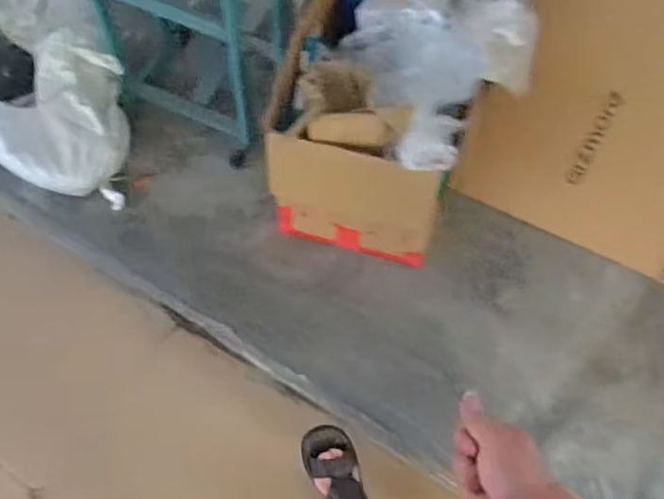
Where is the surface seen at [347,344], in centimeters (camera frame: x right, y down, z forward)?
(3.9, 23.8, 153.2)

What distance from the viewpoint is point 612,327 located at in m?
1.439

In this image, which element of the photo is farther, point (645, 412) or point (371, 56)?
point (371, 56)

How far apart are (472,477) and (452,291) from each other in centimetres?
103.3

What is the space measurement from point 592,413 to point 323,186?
2.790 feet

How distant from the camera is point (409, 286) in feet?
5.071

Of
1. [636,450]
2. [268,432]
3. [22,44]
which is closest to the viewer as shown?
[636,450]

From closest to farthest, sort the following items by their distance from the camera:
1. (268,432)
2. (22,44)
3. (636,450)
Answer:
(636,450)
(268,432)
(22,44)

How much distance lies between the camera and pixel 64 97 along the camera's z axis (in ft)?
5.122

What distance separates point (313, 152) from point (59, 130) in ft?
2.093

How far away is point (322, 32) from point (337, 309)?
0.706 metres

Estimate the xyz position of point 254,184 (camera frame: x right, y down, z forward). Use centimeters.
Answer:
(-20.6, -17.2, 165.9)

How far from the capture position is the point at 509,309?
1.521 m

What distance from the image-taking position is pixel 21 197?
1.679m

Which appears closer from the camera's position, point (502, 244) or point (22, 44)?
point (502, 244)

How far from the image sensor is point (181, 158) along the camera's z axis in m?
1.842

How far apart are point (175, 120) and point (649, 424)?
4.843 ft

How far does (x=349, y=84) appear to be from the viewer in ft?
4.431

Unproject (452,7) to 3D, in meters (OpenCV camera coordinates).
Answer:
(0.276, -0.553, 1.418)

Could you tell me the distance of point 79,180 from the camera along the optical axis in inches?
63.40

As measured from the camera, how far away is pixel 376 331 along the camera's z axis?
1.539 meters

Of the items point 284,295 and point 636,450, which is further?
point 284,295

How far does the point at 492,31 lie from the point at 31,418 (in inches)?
68.24
